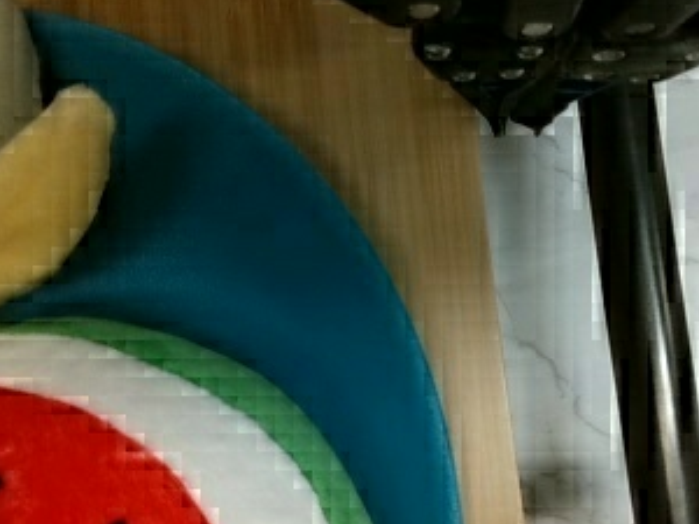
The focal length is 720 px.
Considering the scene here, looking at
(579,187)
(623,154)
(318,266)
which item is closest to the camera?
(318,266)

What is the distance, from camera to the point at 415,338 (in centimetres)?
14.9

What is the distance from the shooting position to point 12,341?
0.13 m

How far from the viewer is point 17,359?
5.13 inches

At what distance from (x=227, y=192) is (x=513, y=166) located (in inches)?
6.28

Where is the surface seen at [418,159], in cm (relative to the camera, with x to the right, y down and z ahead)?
(1.7, -2.5, 17.2)

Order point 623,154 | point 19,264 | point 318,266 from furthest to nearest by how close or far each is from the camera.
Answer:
1. point 623,154
2. point 318,266
3. point 19,264

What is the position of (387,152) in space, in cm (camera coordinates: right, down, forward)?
(0.9, -2.6, 17.3)

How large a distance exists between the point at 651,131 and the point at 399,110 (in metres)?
0.08

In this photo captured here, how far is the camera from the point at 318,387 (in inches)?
6.18

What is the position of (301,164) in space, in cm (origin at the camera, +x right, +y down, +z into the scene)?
(-1.0, -2.1, 15.8)

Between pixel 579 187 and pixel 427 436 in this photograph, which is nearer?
pixel 427 436

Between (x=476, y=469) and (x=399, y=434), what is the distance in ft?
0.09

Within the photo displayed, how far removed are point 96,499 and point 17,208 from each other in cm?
5.2

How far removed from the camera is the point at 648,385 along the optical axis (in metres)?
0.20

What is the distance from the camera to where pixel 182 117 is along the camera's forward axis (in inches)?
6.43

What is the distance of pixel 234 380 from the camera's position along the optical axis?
0.14 m

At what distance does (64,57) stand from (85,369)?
0.248 feet

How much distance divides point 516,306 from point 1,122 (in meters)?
0.20

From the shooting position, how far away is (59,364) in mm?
129

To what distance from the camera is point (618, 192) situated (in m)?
0.20

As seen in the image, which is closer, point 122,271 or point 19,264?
point 19,264

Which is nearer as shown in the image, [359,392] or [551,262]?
[359,392]
